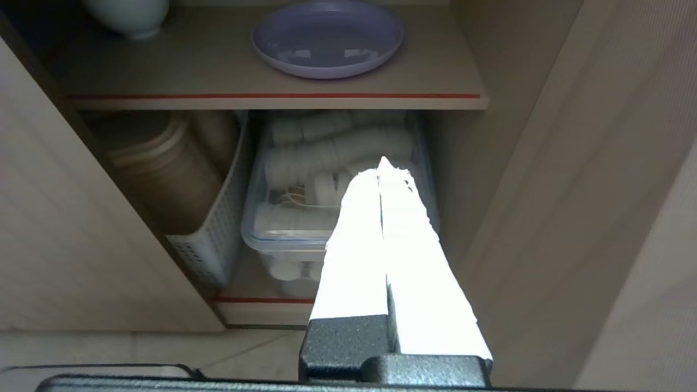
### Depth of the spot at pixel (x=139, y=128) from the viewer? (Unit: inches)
The spot at pixel (x=139, y=128) has a depth from the camera of 19.5in.

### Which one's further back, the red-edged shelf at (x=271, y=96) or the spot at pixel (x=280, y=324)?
Given the red-edged shelf at (x=271, y=96) and the spot at pixel (x=280, y=324), the farther one from the lens is the spot at pixel (x=280, y=324).

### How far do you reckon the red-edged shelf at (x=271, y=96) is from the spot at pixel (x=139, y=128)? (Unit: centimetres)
The segment joining the red-edged shelf at (x=271, y=96) and the spot at pixel (x=139, y=128) has a length of 22.8cm.

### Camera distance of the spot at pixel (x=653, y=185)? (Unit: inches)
The spot at pixel (x=653, y=185) sits 7.4in from the camera.

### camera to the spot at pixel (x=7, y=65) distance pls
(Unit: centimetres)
The spot at pixel (x=7, y=65) is at a depth of 24.9cm.

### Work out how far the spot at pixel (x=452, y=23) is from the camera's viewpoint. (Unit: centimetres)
Relative to the camera, the spot at pixel (x=452, y=23) sits at a depth of 52.3cm.

